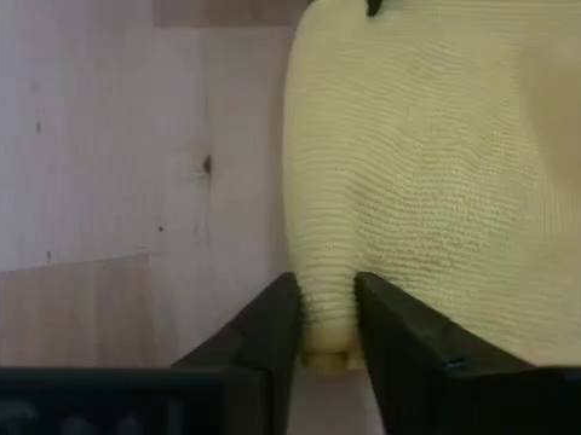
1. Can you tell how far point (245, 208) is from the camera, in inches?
Around 4.2 in
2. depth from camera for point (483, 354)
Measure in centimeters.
Around 6.2 cm
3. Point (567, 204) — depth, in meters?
Around 0.116 m
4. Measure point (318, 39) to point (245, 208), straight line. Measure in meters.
Around 0.054 m
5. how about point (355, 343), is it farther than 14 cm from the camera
No
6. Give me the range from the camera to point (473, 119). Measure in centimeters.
Around 11.7 cm
